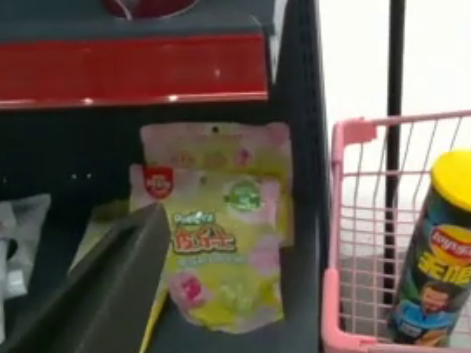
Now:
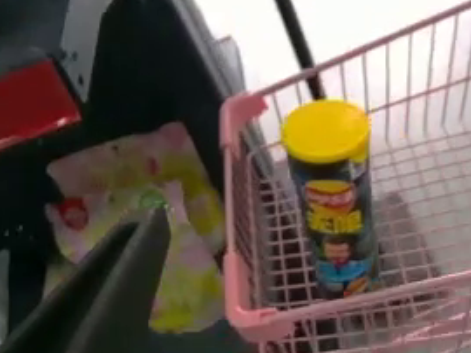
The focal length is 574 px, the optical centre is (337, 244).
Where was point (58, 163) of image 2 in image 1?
[154, 128]
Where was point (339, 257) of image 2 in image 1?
[433, 305]
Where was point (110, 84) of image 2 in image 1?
hidden
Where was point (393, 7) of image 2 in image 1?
[452, 75]
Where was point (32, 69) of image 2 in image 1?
[241, 36]
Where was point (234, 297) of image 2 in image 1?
[333, 316]
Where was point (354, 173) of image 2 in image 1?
out of view
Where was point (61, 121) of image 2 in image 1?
[246, 95]
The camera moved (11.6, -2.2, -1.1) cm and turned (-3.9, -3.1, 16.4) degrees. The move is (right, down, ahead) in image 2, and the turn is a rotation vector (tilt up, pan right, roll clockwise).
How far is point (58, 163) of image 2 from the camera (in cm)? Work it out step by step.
Same point in image 1: (154, 128)
Lens distortion: small
With the camera's turn undone = (154, 128) rotated by (3.9, 3.1, -16.4) degrees = (155, 142)
Parallax in x = 155 - 58 = 97 px
Pixels from centre = 155 - 337 = -182 px
Depth = (focal length × move right - pixels from centre × move ahead) / parallax = (574 × 11.6 - (-182) × (-1.1)) / 97 = (6658.4 - 200.2) / 97 = 6458.2 / 97 = 66.6 cm
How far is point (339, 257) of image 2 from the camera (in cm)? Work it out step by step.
Same point in image 1: (433, 305)
Lens distortion: small
With the camera's turn undone = (433, 305) rotated by (3.9, 3.1, -16.4) degrees = (472, 232)
Parallax in x = 472 - 339 = 133 px
Pixels from centre = 472 - 337 = 135 px
Depth = (focal length × move right - pixels from centre × move ahead) / parallax = (574 × 11.6 - 135 × (-1.1)) / 133 = (6658.4 - (-148.5)) / 133 = 6806.9 / 133 = 51.2 cm
